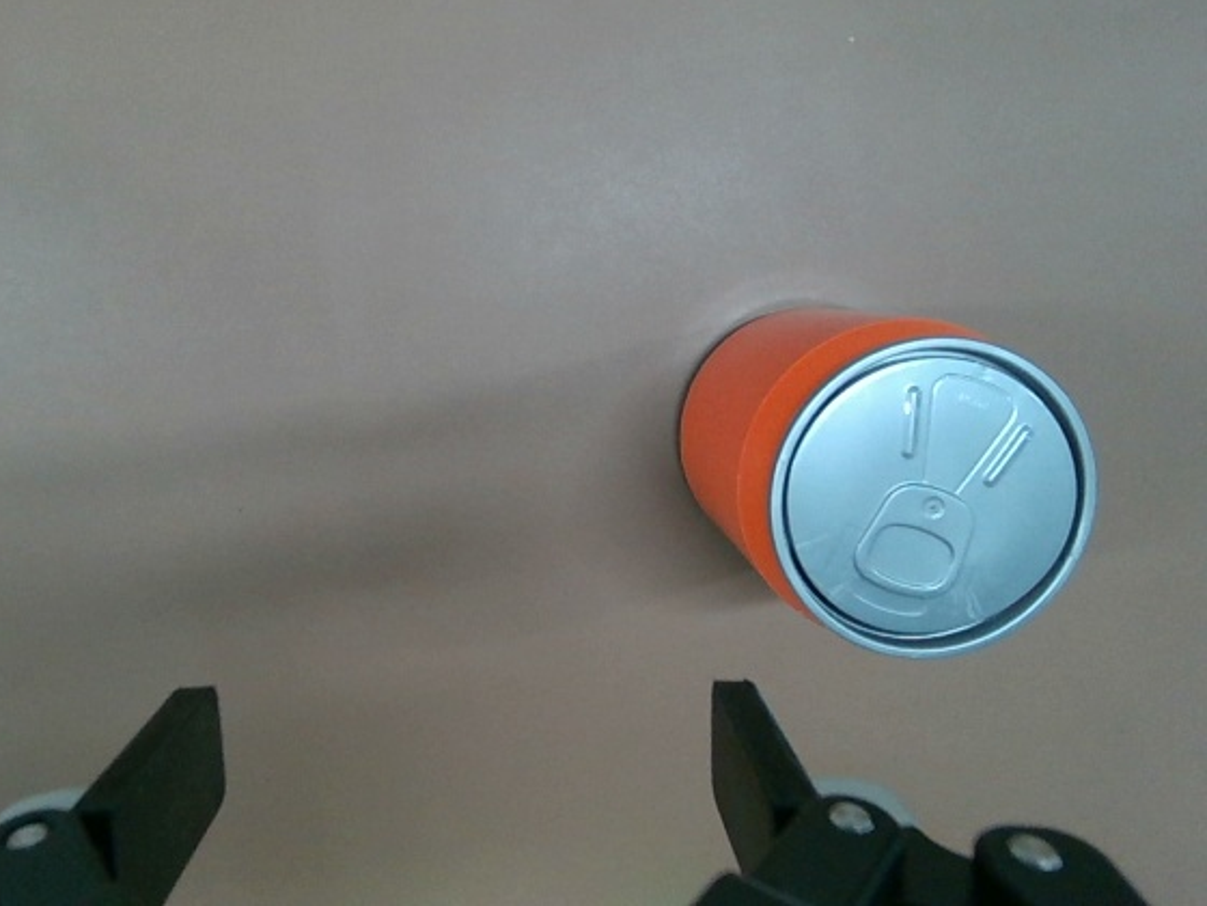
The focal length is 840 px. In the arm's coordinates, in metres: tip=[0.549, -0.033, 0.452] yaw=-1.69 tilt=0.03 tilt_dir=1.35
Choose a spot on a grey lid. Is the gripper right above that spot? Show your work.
Grey lid: at (936, 475)
Spot straight below the gripper: (522, 402)
Offset right in the picture: about 0.211 m
Offset up in the picture: about -0.013 m
Picture right, in the arm's axes = (cos(yaw), sin(yaw)) = (cos(-1.69), sin(-1.69)) = (-0.119, -0.993)
Picture up, in the arm's axes = (-sin(yaw), cos(yaw)) = (0.993, -0.119)
Move = offset right * picture right + offset up * picture up = 0.211 * (-0.119, -0.993) + (-0.013) * (0.993, -0.119) = (-0.038, -0.208) m
New position = tip + move = (0.549, -0.033) + (-0.038, -0.208) = (0.511, -0.241) m
Length of the move = sqrt((-0.038)^2 + (-0.208)^2) = 0.211 m
Lined up (within 0.02 m)? 0.211 >= 0.02, so no
